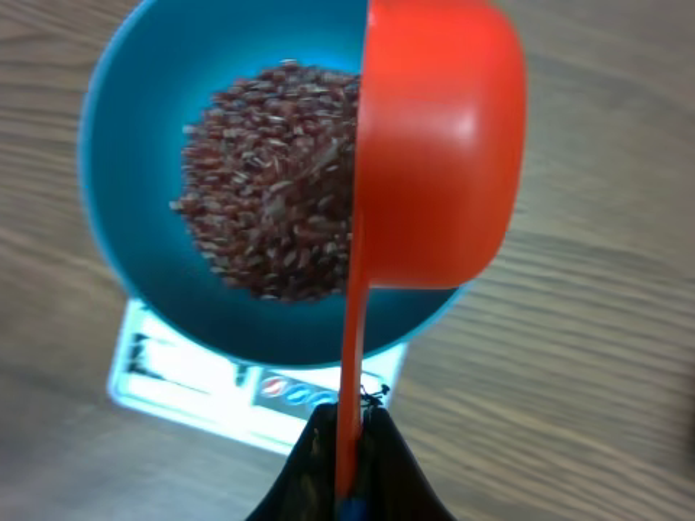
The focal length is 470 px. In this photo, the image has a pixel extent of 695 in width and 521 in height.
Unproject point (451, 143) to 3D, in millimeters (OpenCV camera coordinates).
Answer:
(19, -21, 83)

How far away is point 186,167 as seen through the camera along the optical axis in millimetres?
233

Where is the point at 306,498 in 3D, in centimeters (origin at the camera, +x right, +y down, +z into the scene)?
(-0.5, 3.0, 6.0)

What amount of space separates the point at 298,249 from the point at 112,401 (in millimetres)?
158

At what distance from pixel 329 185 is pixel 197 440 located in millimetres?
176

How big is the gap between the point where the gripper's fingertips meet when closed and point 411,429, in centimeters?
20.6

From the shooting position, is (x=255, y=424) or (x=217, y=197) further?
(x=255, y=424)

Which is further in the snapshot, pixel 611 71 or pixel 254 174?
pixel 611 71

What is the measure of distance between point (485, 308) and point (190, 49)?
0.212 m

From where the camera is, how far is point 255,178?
22.7cm

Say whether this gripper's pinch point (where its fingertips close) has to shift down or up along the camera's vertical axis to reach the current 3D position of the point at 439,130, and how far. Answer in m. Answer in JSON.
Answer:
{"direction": "up", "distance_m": 0.057}

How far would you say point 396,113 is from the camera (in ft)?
0.272

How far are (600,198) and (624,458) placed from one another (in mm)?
163

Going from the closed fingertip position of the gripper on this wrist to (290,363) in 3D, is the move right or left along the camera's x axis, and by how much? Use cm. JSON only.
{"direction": "left", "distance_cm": 2.5}

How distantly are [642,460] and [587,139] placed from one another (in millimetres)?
204

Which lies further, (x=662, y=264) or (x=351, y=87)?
(x=662, y=264)

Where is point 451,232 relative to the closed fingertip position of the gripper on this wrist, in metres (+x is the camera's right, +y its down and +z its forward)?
(0.017, -0.040, -0.005)

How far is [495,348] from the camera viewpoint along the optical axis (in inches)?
11.24

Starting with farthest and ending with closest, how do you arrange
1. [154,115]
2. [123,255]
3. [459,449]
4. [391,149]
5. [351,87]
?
[459,449]
[351,87]
[154,115]
[123,255]
[391,149]

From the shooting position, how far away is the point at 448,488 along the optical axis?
0.286 m

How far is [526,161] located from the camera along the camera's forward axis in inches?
11.22

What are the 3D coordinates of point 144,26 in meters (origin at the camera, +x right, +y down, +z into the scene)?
(-0.079, -0.091, 0.184)

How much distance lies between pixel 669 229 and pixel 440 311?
199mm

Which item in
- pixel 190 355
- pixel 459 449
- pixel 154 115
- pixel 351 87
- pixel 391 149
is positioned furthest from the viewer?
pixel 459 449

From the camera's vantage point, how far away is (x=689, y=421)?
286mm

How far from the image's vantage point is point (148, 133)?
0.709 ft

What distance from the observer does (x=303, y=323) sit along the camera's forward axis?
0.223m
